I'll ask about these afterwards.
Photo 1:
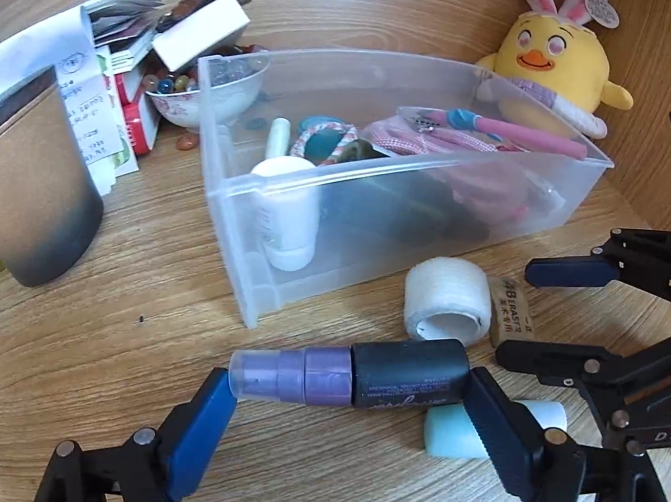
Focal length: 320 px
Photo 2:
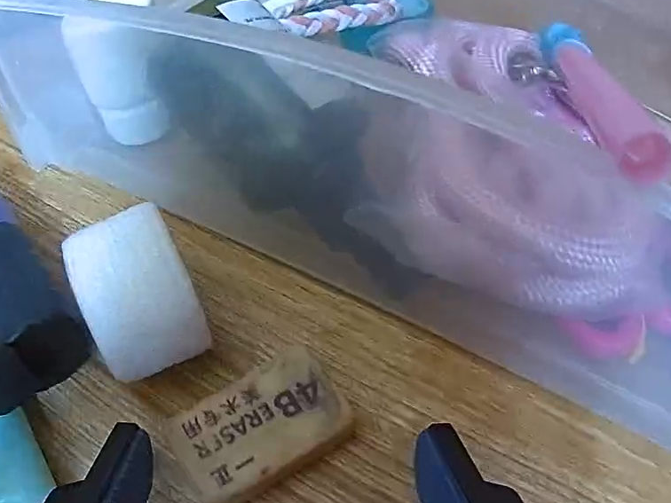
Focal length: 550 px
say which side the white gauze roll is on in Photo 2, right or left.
Left
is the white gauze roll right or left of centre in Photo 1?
Right
